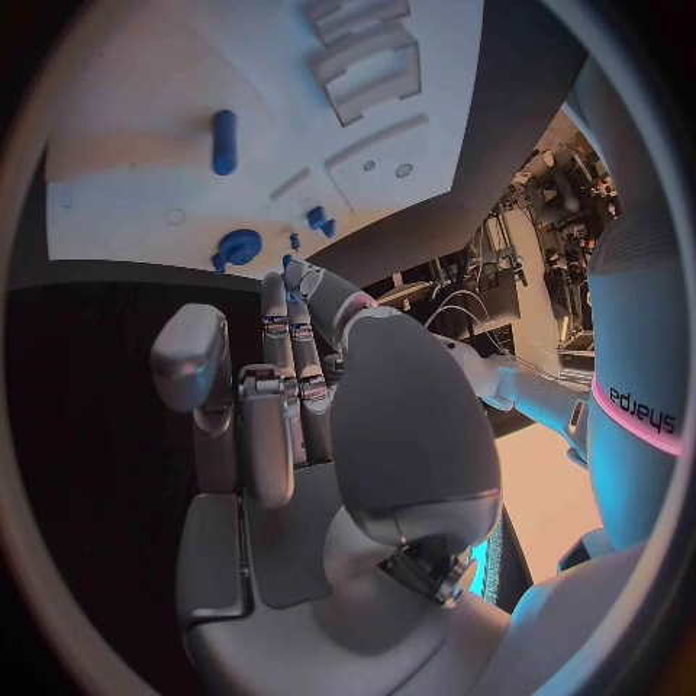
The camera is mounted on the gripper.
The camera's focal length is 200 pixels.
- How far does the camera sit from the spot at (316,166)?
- 16.6 centimeters
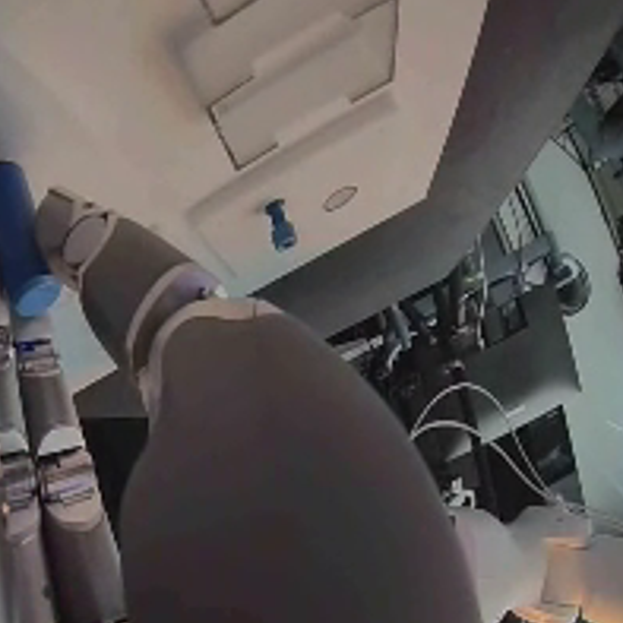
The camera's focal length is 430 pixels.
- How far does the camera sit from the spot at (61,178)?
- 13.7 centimeters
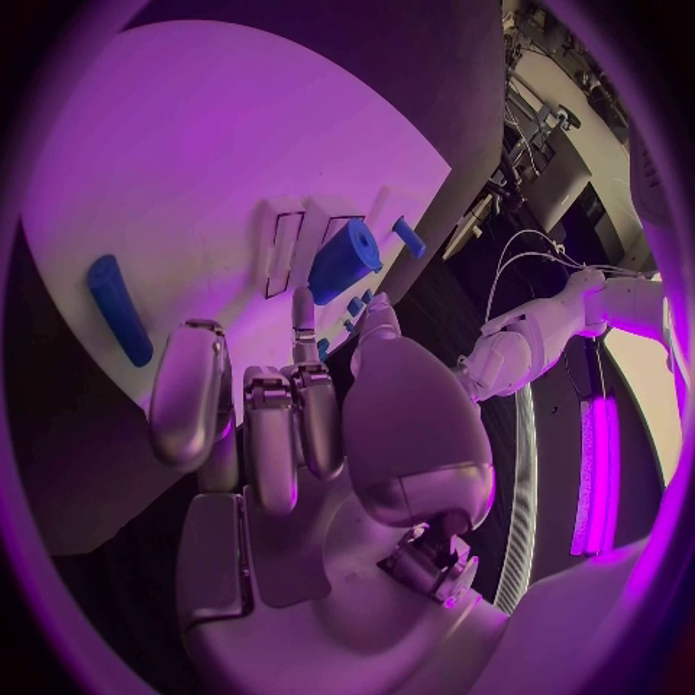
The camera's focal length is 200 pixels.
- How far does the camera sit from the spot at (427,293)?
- 175.3 centimeters
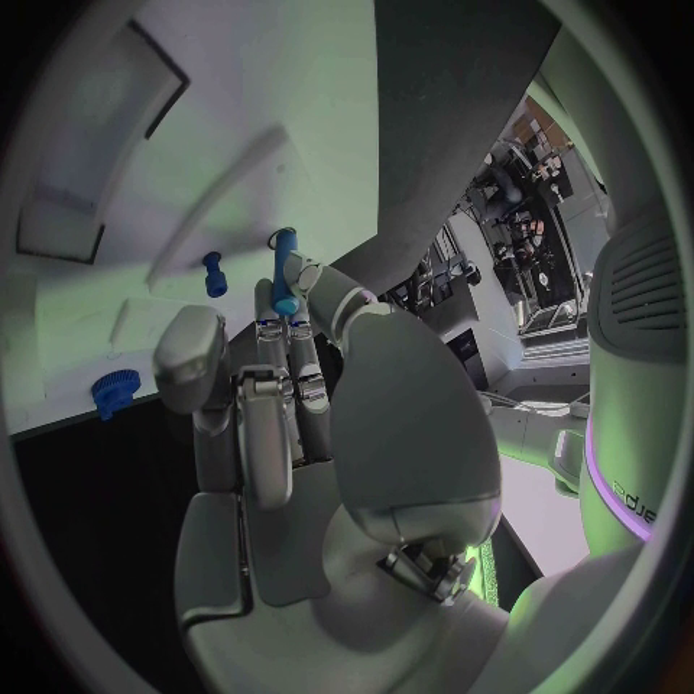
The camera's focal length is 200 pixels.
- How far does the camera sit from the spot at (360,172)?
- 11.6 centimeters
